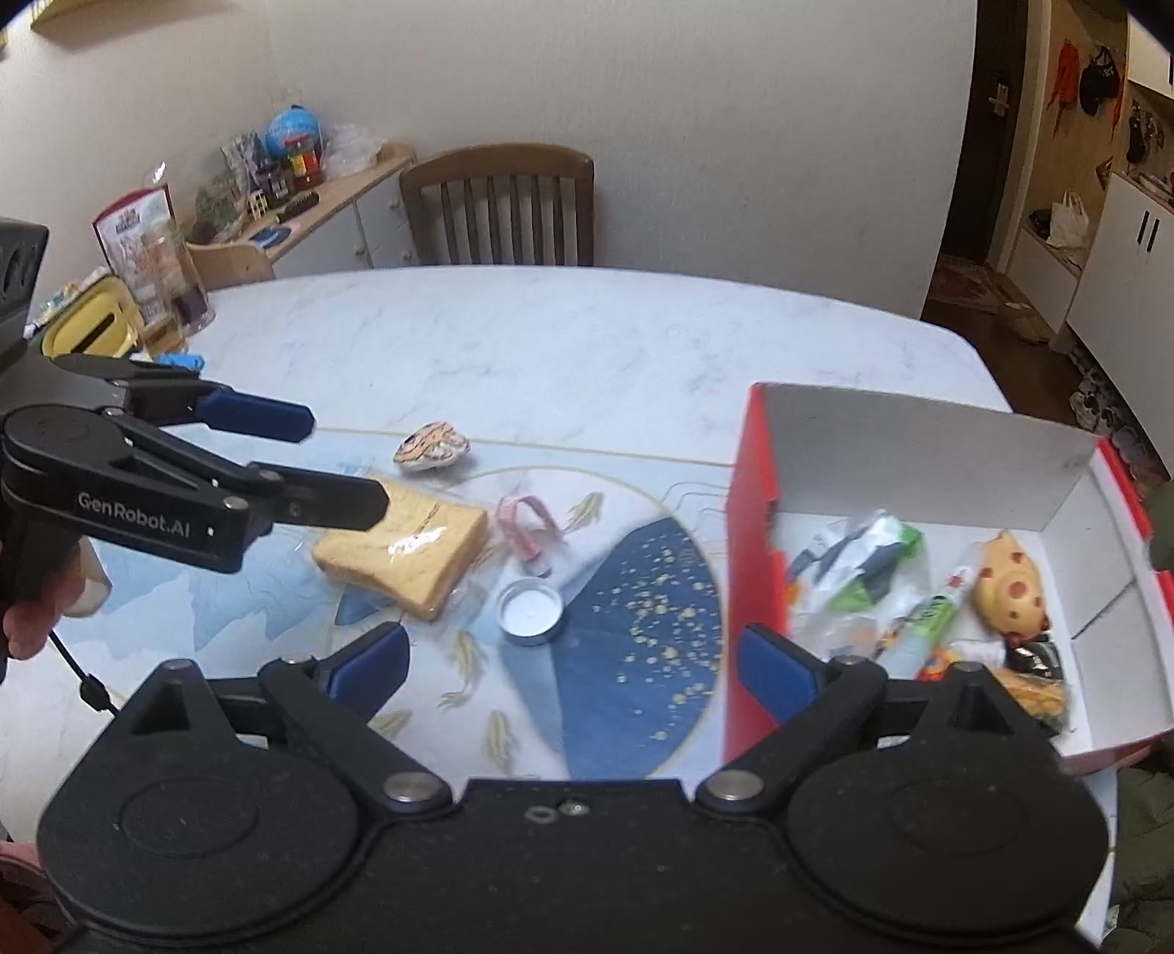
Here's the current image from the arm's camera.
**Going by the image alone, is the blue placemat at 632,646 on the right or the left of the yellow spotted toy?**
left

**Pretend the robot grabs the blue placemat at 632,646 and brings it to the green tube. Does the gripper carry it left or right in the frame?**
right

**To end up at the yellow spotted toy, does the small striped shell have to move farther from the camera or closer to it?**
closer

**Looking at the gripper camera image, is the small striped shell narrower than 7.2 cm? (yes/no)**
yes

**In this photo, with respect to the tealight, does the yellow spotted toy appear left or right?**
right

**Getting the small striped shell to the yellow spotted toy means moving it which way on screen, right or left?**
right

